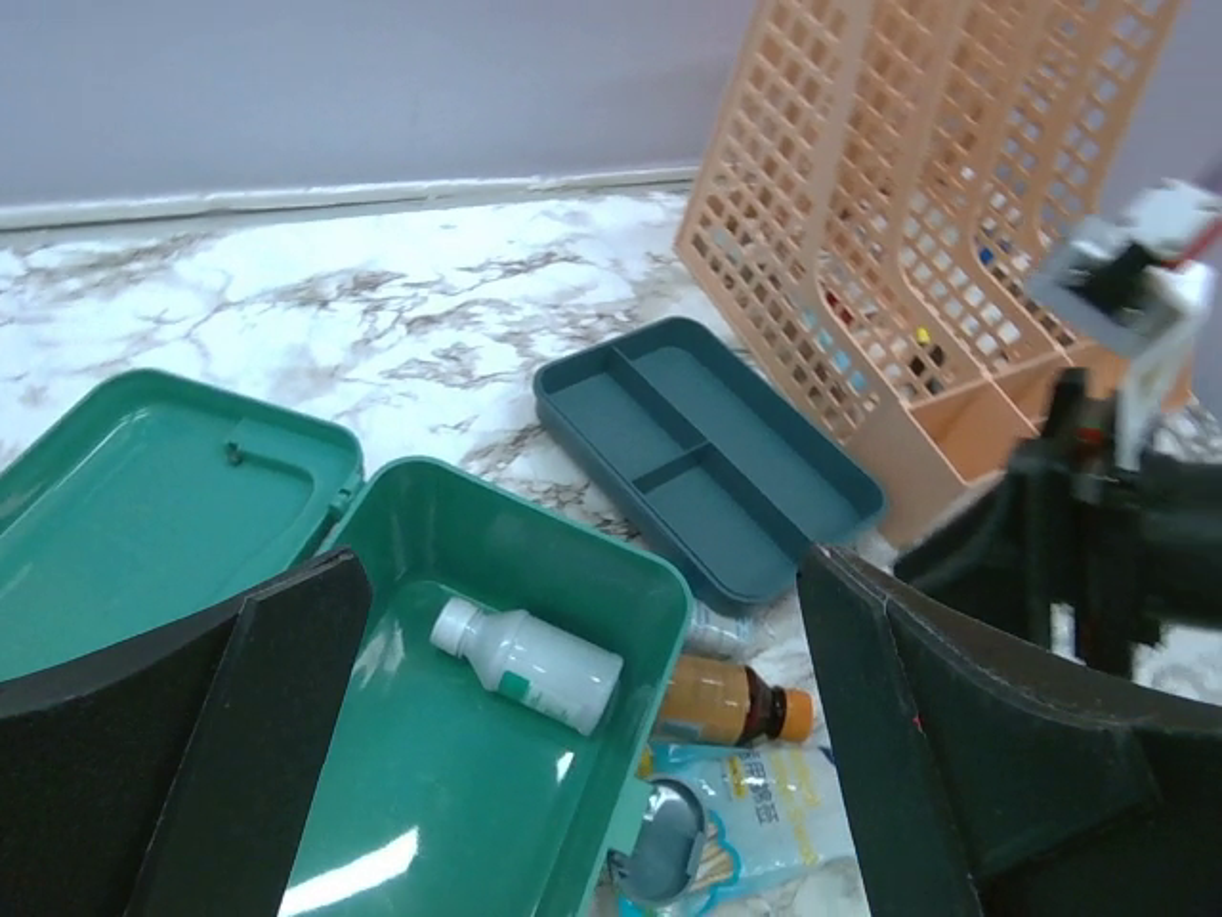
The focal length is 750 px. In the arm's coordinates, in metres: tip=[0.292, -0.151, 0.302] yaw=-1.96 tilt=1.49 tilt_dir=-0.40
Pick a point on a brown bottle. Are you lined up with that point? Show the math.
Brown bottle: pixel (718, 705)
Where the gripper would land if lowered vertically: (495, 822)
Gap right in the picture ≈ 0.110 m
Gap up in the picture ≈ 0.054 m
Picture right, in the arm's axes = (cos(yaw), sin(yaw)) = (cos(-1.96), sin(-1.96)) = (-0.379, -0.925)
Picture up, in the arm's axes = (-sin(yaw), cos(yaw)) = (0.925, -0.379)
Move = gap right · picture right + gap up · picture up = 0.110 · (-0.379, -0.925) + 0.054 · (0.925, -0.379) = (0.008, -0.122) m
Goal = tip + move = (0.292, -0.151) + (0.008, -0.122) = (0.300, -0.273) m
Length of the move = √(0.008² + (-0.122)²) = 0.122 m
Lined up (within 0.02 m)? 0.122 ≥ 0.02, so no
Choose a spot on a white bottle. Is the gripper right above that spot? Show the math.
White bottle: pixel (524, 658)
Where the gripper would land if lowered vertically: (495, 822)
Gap right in the picture ≈ 0.006 m
Gap up in the picture ≈ 0.070 m
Picture right, in the arm's axes = (cos(yaw), sin(yaw)) = (cos(-1.96), sin(-1.96)) = (-0.379, -0.925)
Picture up, in the arm's axes = (-sin(yaw), cos(yaw)) = (0.925, -0.379)
Move = gap right · picture right + gap up · picture up = 0.006 · (-0.379, -0.925) + 0.070 · (0.925, -0.379) = (0.062, -0.032) m
Goal = tip + move = (0.292, -0.151) + (0.062, -0.032) = (0.354, -0.183) m
Length of the move = √(0.062² + (-0.032)²) = 0.070 m
Lined up (within 0.02 m)? 0.070 ≥ 0.02, so no
